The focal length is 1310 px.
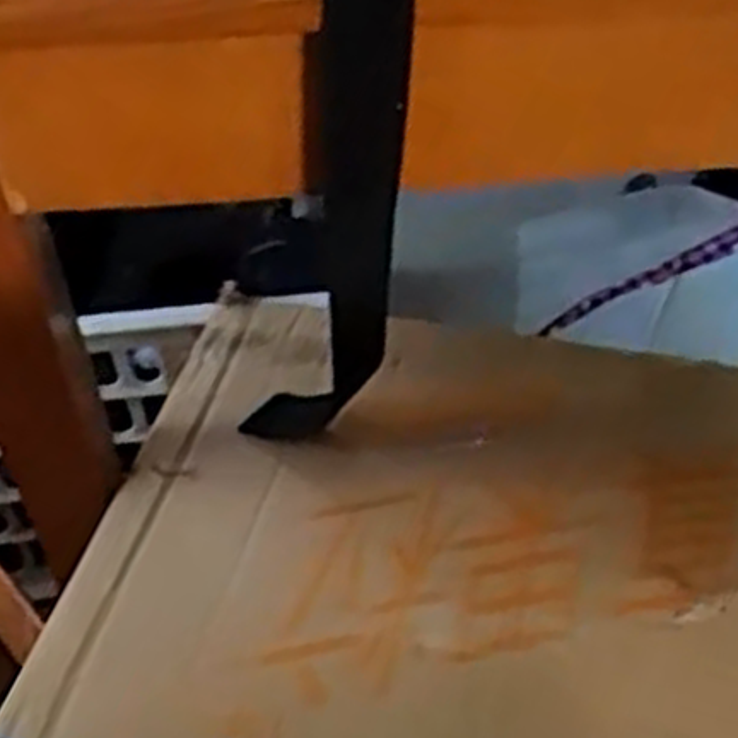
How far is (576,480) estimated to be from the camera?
0.635 m

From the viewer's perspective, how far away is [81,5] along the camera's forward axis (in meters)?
0.461

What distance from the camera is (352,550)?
0.612 m

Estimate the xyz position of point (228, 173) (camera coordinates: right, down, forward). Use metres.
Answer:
(-0.056, -0.078, 0.534)

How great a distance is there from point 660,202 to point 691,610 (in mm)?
555

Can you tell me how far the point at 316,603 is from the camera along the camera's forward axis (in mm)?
599

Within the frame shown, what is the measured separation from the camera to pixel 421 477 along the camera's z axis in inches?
25.37

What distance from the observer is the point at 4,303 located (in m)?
0.593

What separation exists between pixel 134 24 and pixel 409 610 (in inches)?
10.94

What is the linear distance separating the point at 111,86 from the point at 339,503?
0.756ft

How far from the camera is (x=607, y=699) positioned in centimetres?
55.7

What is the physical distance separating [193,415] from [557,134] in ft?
0.902

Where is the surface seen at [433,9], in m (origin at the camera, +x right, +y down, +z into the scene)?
(0.023, -0.128, 0.468)

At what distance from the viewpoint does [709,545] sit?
0.598m

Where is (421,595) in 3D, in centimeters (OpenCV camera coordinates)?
(2.4, 10.2, 59.6)

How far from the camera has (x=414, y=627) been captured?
0.586 metres
